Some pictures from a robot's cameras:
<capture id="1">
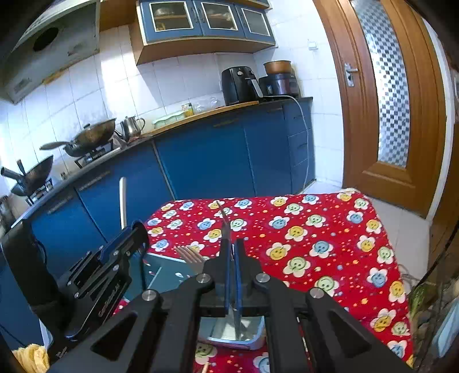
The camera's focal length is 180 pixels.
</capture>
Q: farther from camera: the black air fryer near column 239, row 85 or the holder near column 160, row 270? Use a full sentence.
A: Of the black air fryer near column 239, row 85 and the holder near column 160, row 270, the camera is farther from the black air fryer.
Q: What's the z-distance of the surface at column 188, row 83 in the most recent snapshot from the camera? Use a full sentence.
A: The depth of the surface at column 188, row 83 in the most recent snapshot is 107.3 centimeters.
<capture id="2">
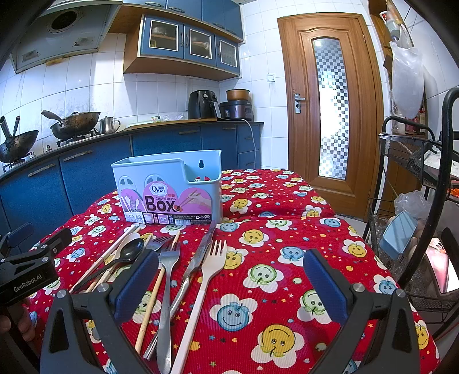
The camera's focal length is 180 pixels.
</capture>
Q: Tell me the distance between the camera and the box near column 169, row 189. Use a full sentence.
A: Measured from the camera, the box near column 169, row 189 is 25.3 centimeters away.
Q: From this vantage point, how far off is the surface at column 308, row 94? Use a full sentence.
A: Measured from the camera, the surface at column 308, row 94 is 118.7 centimeters away.
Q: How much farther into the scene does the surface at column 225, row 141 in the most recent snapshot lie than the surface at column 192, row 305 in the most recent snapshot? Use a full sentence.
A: Measured from the camera, the surface at column 225, row 141 in the most recent snapshot sits behind the surface at column 192, row 305 in the most recent snapshot by 112.3 centimeters.
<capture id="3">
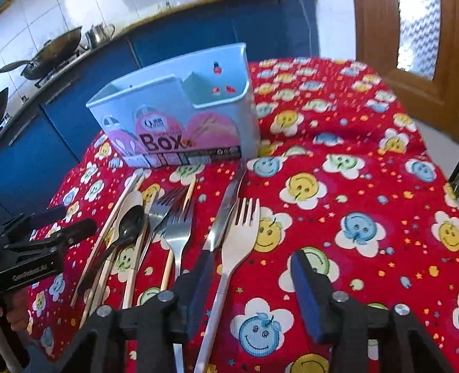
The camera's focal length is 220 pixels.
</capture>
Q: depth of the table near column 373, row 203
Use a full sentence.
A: The picture puts the table near column 373, row 203 at a depth of 14.6 centimeters.
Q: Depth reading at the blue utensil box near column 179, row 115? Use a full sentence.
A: From the lens, the blue utensil box near column 179, row 115 is about 19.3 centimeters away.
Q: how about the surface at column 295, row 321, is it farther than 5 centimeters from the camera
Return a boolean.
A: True
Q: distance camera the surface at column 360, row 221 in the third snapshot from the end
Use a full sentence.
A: The camera sees the surface at column 360, row 221 in the third snapshot from the end at a depth of 27.3 centimeters.
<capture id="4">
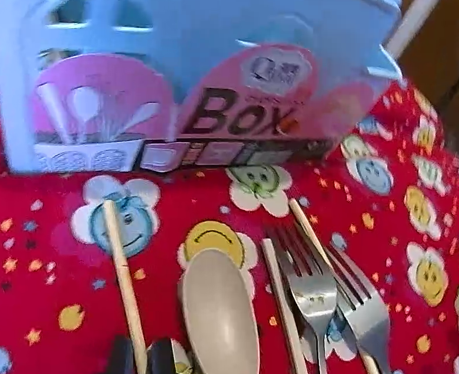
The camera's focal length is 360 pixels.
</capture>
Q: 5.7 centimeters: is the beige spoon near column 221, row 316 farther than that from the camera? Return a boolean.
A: True
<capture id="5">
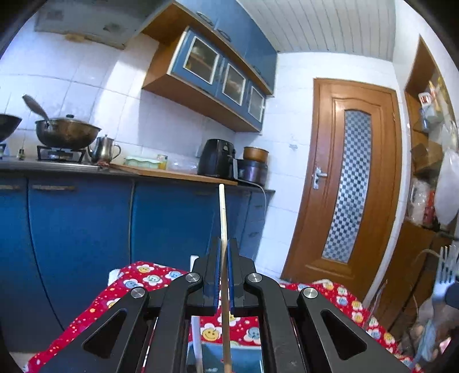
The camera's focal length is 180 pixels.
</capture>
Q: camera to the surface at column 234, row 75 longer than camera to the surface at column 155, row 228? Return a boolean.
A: True
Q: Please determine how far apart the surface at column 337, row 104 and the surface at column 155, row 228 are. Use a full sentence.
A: A string stretched from the surface at column 337, row 104 to the surface at column 155, row 228 would measure 165.0 centimeters.
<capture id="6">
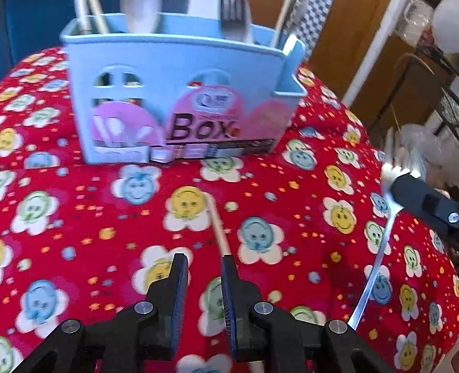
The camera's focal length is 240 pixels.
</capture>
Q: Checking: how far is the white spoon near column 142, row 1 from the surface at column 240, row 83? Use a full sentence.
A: The surface at column 240, row 83 lies at a distance from the white spoon near column 142, row 1 of about 9.8 centimeters.
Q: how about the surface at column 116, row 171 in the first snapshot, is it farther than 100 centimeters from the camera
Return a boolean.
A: False
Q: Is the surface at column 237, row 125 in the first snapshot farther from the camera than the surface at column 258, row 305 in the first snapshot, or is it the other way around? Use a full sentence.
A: Of the surface at column 237, row 125 in the first snapshot and the surface at column 258, row 305 in the first snapshot, the one farther from the camera is the surface at column 237, row 125 in the first snapshot.
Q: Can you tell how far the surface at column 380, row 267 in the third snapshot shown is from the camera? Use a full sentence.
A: The surface at column 380, row 267 in the third snapshot shown is at a depth of 11.2 centimeters.
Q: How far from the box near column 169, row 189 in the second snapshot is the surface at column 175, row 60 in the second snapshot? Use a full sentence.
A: The straight-line distance between the surface at column 175, row 60 in the second snapshot and the box near column 169, row 189 in the second snapshot is 125.4 centimeters.
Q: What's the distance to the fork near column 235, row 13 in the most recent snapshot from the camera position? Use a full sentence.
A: The camera is separated from the fork near column 235, row 13 in the most recent snapshot by 16.3 centimeters.
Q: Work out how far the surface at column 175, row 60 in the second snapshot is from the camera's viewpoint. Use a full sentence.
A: In camera coordinates, the surface at column 175, row 60 in the second snapshot has a depth of 94.5 centimeters.
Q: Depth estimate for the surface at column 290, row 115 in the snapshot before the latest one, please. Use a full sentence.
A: Seen from the camera, the surface at column 290, row 115 in the snapshot before the latest one lies at a depth of 144.4 centimeters.
